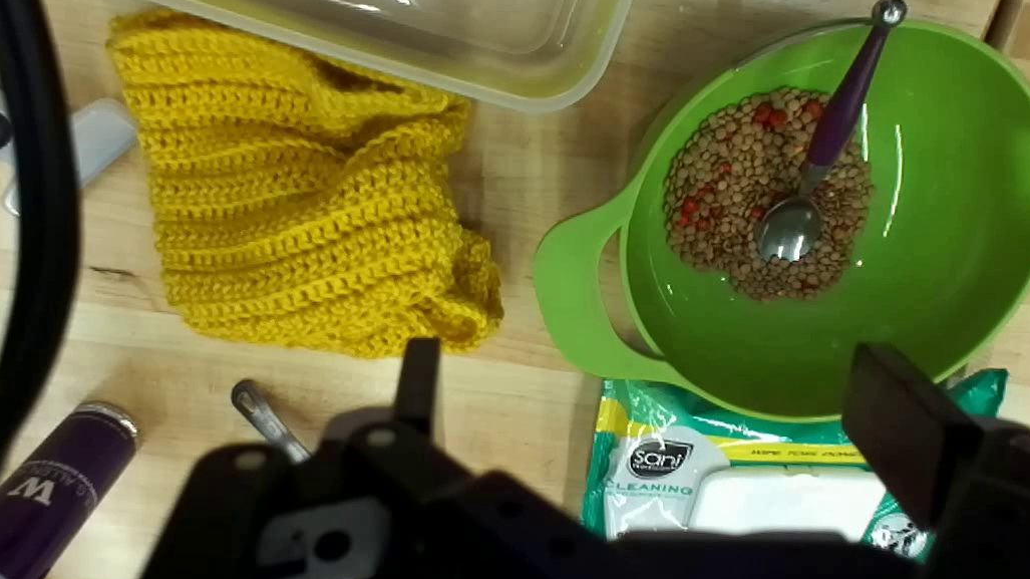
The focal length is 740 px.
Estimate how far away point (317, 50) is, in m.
0.309
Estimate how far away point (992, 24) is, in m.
0.376
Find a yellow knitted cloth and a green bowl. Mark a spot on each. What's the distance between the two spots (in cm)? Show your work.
Yellow knitted cloth: pixel (323, 259), depth ≈ 34.1 cm
Green bowl: pixel (982, 174), depth ≈ 34.5 cm
Offset in the image plane ≈ 31.0 cm
Depth offset = 34.5 − 34.1 = 0.4 cm
Distance = √(offset in the image plane² + depth offset²) = √(31.0² + 0.4²) = 31.0 cm
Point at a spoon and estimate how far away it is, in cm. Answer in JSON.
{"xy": [790, 221], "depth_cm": 38.5}
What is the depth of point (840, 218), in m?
0.391
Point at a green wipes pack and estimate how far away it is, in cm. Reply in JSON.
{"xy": [701, 467], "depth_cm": 42.6}
